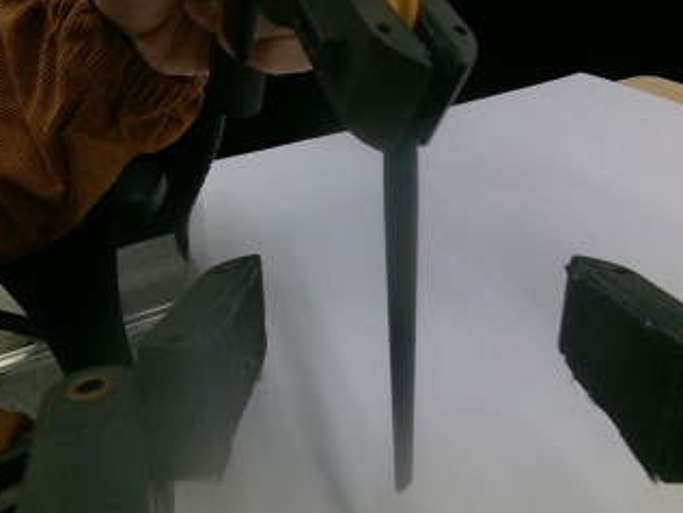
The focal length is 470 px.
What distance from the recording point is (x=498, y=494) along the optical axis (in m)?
0.190

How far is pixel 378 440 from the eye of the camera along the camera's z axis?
221 millimetres

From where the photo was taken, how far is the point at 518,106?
0.518 meters

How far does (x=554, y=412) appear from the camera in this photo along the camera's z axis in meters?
0.214

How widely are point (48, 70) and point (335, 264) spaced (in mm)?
199

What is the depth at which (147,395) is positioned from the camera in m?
0.070

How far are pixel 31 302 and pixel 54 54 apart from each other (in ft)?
0.892

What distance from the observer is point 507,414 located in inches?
8.59

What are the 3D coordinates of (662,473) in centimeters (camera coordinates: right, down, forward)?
(5.1, 3.4, 7.1)

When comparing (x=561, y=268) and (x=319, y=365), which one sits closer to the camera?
(x=319, y=365)

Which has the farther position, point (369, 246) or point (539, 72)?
point (539, 72)

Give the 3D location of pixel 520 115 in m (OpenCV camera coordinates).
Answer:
(0.196, -0.155, 0.499)

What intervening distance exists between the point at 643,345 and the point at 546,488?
0.146 metres

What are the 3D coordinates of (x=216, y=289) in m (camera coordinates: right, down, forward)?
(-0.022, 0.006, 0.086)

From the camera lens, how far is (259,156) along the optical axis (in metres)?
0.526

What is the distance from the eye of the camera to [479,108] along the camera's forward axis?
530mm

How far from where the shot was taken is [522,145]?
439 mm

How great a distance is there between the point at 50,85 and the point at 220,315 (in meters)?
0.226

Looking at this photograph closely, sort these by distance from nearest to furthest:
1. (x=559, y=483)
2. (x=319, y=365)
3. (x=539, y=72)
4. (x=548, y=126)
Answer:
(x=559, y=483) → (x=319, y=365) → (x=548, y=126) → (x=539, y=72)

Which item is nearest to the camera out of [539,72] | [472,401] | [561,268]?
[472,401]

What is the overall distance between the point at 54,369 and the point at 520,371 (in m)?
1.369

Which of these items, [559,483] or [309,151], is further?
[309,151]

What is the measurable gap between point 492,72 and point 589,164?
24.74 inches
